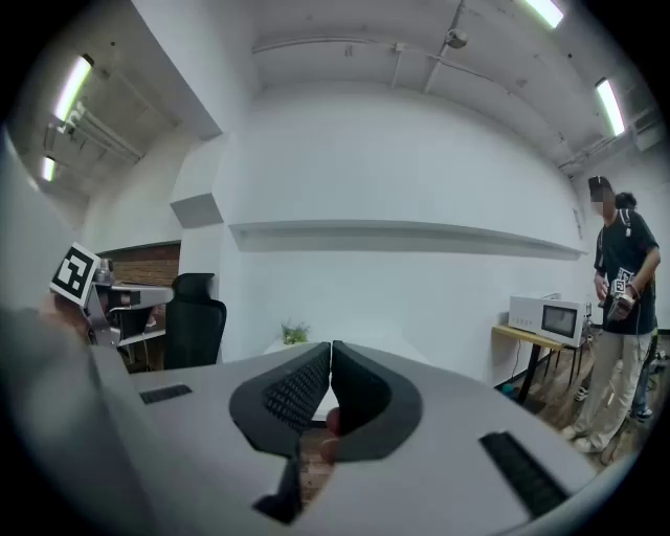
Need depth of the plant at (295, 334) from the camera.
Approximately 85.6 cm.

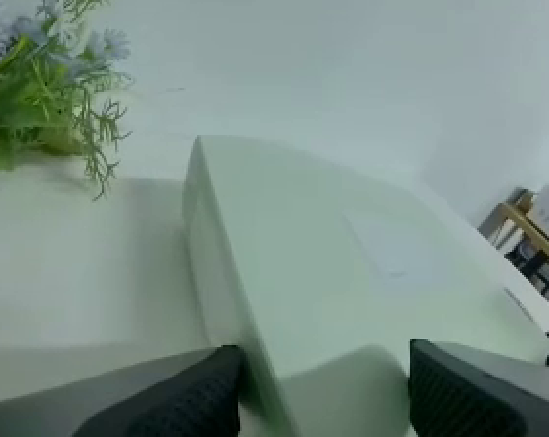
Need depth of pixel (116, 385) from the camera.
Approximately 7.9 cm.

